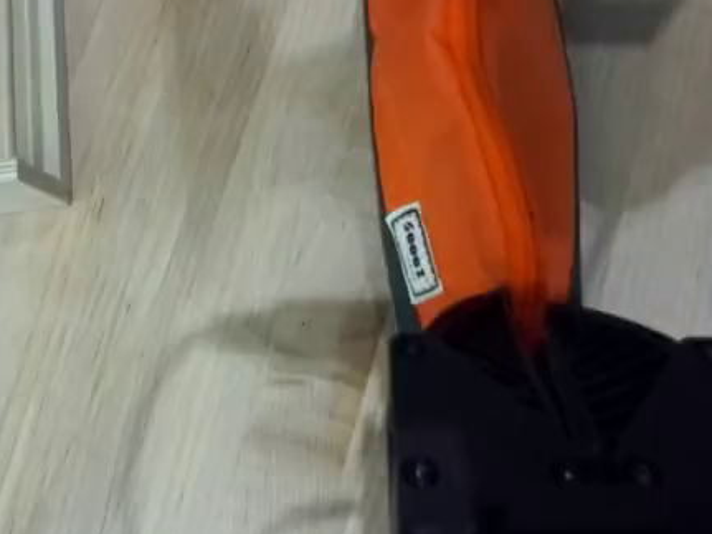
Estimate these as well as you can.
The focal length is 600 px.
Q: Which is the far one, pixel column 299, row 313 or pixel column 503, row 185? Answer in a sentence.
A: When pixel column 299, row 313 and pixel column 503, row 185 are compared by camera distance, the farther is pixel column 299, row 313.
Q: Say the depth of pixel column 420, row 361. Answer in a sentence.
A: The photo places pixel column 420, row 361 at a depth of 14.0 centimeters.
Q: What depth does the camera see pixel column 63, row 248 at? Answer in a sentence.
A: Pixel column 63, row 248 appears at a camera distance of 29.2 centimeters.
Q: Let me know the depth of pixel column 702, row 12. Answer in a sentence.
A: From the look of it, pixel column 702, row 12 is 29.0 centimeters from the camera.
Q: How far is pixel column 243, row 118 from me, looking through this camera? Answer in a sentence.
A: Pixel column 243, row 118 sits 29.7 centimeters from the camera.
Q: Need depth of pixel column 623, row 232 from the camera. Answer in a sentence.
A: From the viewpoint of this photo, pixel column 623, row 232 is 27.5 centimeters away.
